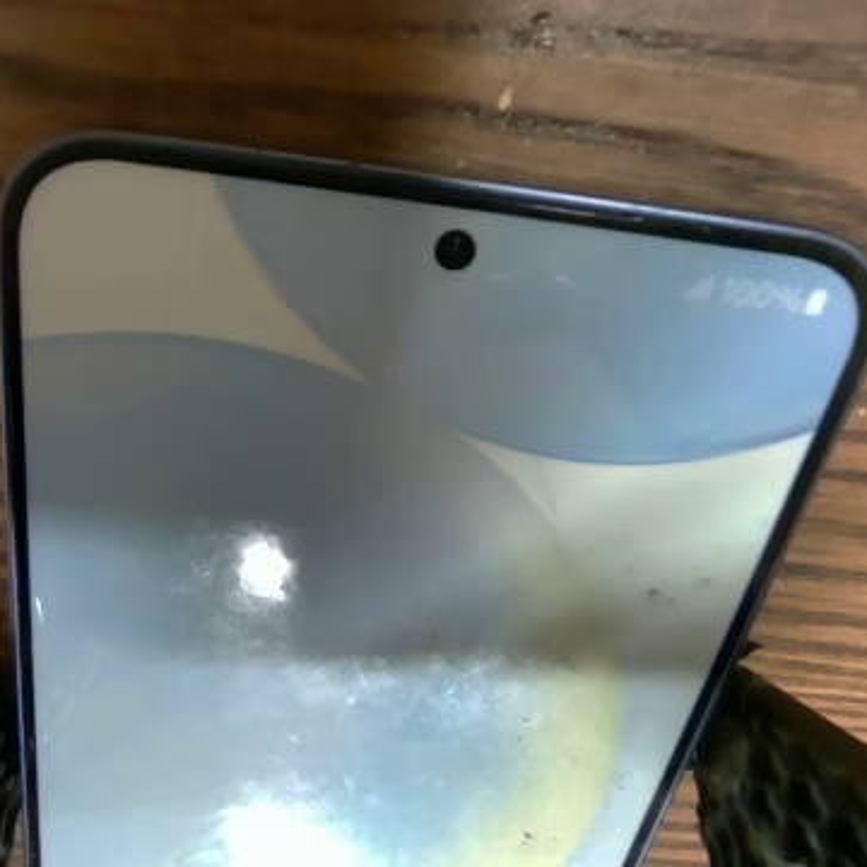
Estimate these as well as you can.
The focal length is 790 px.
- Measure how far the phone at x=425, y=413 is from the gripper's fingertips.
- 2 inches.
